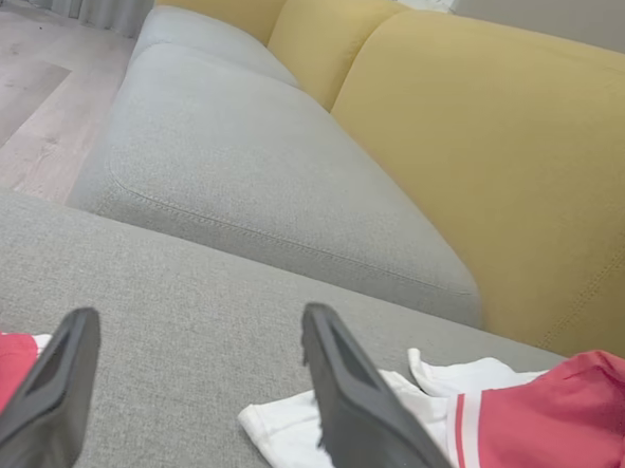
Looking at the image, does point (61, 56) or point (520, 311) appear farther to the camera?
point (61, 56)

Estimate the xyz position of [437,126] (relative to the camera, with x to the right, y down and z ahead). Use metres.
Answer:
(0.231, -0.205, 1.088)

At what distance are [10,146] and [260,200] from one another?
963mm

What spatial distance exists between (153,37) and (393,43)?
0.745 meters

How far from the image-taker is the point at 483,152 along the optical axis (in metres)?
0.938

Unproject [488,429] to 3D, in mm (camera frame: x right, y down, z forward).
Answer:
(98, 111, 311)

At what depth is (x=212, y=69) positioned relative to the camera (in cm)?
123.0

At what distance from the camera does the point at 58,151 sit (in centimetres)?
136.0

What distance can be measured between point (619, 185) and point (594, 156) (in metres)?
0.060

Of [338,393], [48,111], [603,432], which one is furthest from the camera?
[48,111]

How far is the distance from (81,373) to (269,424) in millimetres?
191

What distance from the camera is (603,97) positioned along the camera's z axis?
78.4cm

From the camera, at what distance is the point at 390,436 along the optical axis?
74mm

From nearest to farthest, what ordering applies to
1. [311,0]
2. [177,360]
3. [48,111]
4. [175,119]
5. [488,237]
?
[177,360] < [175,119] < [488,237] < [48,111] < [311,0]

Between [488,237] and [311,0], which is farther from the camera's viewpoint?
[311,0]

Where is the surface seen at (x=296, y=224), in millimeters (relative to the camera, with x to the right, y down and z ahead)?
(-21, -11, 642)

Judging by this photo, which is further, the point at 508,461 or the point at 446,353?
the point at 446,353

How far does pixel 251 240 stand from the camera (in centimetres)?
60.2

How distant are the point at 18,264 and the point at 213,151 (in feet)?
1.400

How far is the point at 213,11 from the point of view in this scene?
2.662 meters

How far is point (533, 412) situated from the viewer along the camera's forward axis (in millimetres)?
325

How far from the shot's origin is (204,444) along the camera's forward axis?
0.762 ft

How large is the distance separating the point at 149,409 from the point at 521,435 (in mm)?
204
